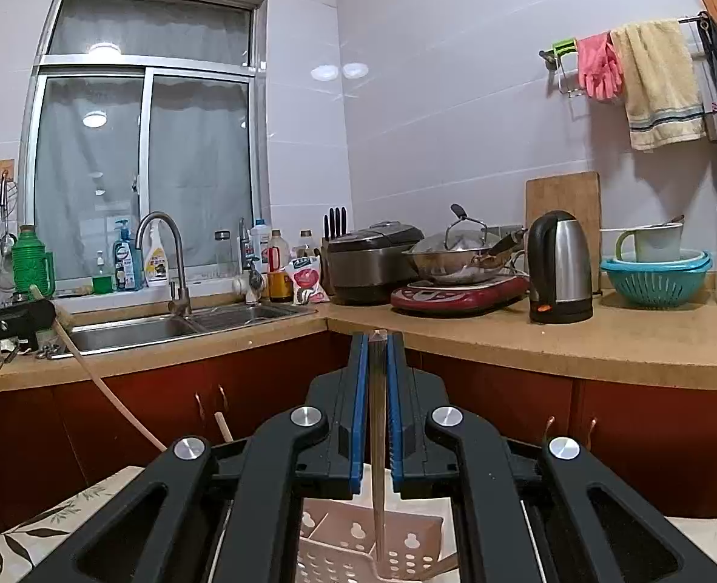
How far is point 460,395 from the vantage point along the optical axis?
730 mm

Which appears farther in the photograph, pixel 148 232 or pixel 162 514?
pixel 148 232

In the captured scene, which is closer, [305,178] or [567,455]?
[567,455]

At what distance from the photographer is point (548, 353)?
22.02 inches

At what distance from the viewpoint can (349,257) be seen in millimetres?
1163

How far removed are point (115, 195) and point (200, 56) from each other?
81.3 cm

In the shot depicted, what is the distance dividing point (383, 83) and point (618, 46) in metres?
1.086

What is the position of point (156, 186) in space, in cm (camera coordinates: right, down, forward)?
(-87.9, -42.8, 139.9)

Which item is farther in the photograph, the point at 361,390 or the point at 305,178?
the point at 305,178

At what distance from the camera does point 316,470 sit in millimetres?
72

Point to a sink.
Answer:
(147, 330)

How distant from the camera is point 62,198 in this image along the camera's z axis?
1.156 metres

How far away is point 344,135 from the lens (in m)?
1.772

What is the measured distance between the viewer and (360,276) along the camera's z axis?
3.780 feet

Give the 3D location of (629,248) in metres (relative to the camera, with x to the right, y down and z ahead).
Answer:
(0.650, -0.086, 0.726)

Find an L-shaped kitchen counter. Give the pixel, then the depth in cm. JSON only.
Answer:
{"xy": [620, 345], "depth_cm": 51.0}

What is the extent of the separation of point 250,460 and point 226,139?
180.1cm

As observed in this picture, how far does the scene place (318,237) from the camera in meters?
1.448

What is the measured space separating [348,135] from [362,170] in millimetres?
222
